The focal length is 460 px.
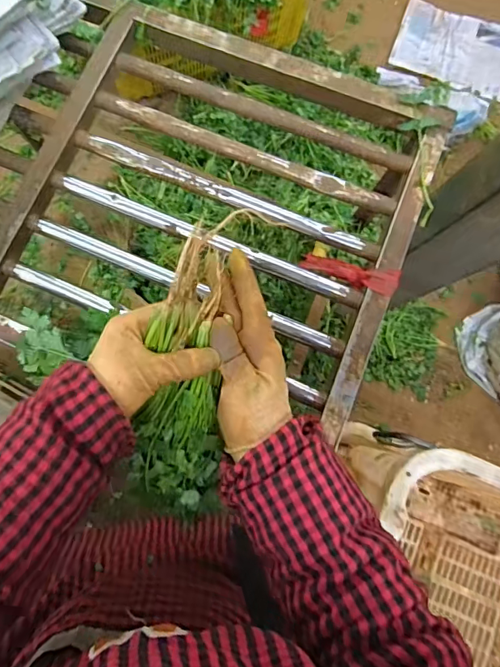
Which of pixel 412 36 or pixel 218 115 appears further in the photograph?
pixel 412 36

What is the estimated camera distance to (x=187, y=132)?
20.97 inches

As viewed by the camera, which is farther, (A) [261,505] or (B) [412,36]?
(B) [412,36]

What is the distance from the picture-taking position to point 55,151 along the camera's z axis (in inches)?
20.09

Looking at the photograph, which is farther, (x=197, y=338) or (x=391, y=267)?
(x=391, y=267)

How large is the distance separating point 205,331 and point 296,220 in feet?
0.740

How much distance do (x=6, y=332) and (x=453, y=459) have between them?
1.799 ft

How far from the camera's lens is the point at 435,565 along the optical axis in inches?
39.20

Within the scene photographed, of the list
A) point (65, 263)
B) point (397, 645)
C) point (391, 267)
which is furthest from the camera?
point (65, 263)

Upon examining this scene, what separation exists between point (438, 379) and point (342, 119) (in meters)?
0.869

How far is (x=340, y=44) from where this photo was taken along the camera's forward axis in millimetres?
1530

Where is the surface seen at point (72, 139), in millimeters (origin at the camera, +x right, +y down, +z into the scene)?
(-219, -241, 515)

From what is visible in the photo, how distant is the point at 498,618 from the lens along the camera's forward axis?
100.3 centimetres

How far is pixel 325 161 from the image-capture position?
1.379 m

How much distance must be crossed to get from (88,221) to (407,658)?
1.242 metres

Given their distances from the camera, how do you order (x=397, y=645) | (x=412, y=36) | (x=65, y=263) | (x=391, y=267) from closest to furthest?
(x=397, y=645) → (x=391, y=267) → (x=65, y=263) → (x=412, y=36)

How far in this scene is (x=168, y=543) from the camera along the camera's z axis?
0.659 m

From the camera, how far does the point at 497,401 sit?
1.462 m

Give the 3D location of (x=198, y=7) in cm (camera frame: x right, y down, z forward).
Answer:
(-13.1, -82.1, 103.7)

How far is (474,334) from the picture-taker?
147.4cm

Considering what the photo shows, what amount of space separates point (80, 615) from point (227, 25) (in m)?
1.242

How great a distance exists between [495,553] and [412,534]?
0.170 meters

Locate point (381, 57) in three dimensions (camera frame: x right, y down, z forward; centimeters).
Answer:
(45.5, -98.0, 152.9)
